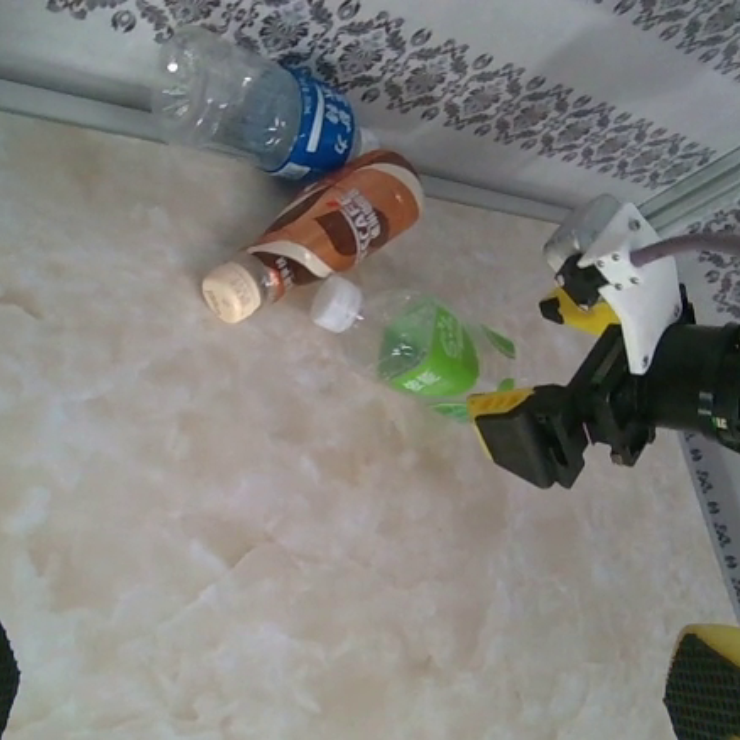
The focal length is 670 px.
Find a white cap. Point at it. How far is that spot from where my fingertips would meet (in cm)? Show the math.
Where the fingertips would meet: at (339, 653), depth ~ 9.4 cm
White cap: at (338, 299), depth ~ 39.7 cm
Forward = object depth - fingertip depth = 39.7 - 9.4 = 30.3 cm
Right of the fingertips ~ 0.2 cm
Down from the fingertips ~ -10.0 cm
Straight-line distance = sqrt(forward**2 + right**2 + down**2) = sqrt(30.3**2 + 0.2**2 + (-10.0)**2) = 31.9 cm
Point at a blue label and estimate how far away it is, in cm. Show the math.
Position in the image: (320, 151)
Opposite edges: (308, 178), (327, 86)
Apparent span = sqrt((327 - 308)**2 + (178 - 86)**2) = 94 px
True span ~ 5.8 cm
Depth = focal length * true span / apparent span = 670 * 5.8 / 94 = 41.3 cm
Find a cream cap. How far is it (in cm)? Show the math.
Position in the image: (230, 291)
Opposite edges: (211, 272), (253, 313)
Apparent span = sqrt((253 - 211)**2 + (313 - 272)**2) = 59 px
True span ~ 3.3 cm
Depth = focal length * true span / apparent span = 670 * 3.3 / 59 = 37.5 cm
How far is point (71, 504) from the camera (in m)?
0.319
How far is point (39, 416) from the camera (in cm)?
32.2
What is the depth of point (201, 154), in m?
0.426
